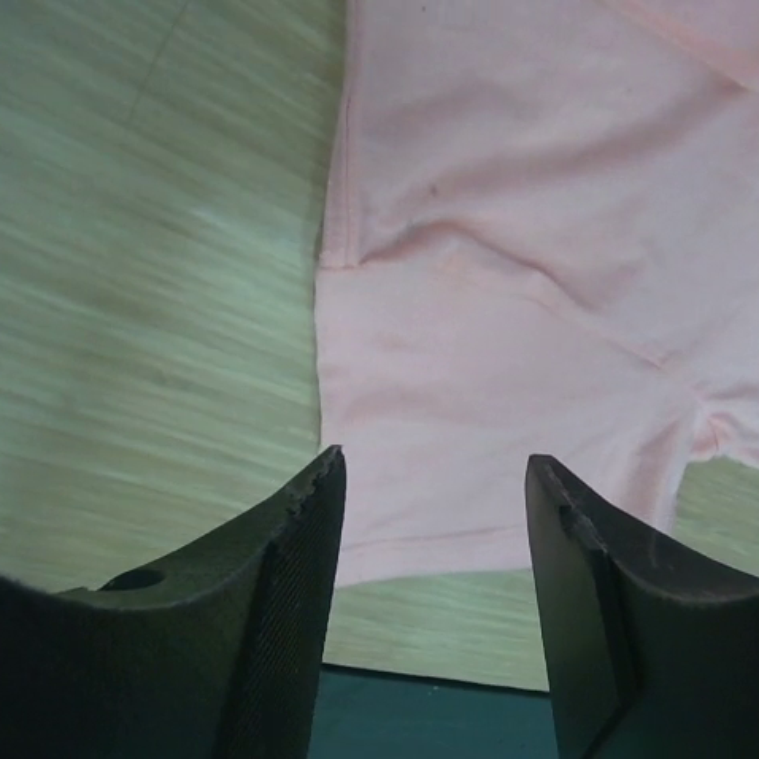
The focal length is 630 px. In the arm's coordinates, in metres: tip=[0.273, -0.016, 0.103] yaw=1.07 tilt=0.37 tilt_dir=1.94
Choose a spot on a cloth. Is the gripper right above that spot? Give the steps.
Cloth: pixel (640, 238)
Spot straight below the gripper: (380, 298)
Offset right in the picture ≈ 0.098 m
Offset up in the picture ≈ 0.015 m
Picture right, in the arm's axes = (cos(yaw), sin(yaw)) = (cos(1.07), sin(1.07)) = (0.480, 0.877)
Picture up, in the arm's axes = (-sin(yaw), cos(yaw)) = (-0.877, 0.480)
Move = offset right × picture right + offset up × picture up = 0.098 × (0.480, 0.877) + 0.015 × (-0.877, 0.480) = (0.034, 0.093) m
Goal = tip + move = (0.273, -0.016) + (0.034, 0.093) = (0.307, 0.077) m
Length of the move = √(0.034² + 0.093²) = 0.099 m
Lined up (within 0.02 m)? 0.099 ≥ 0.02, so no
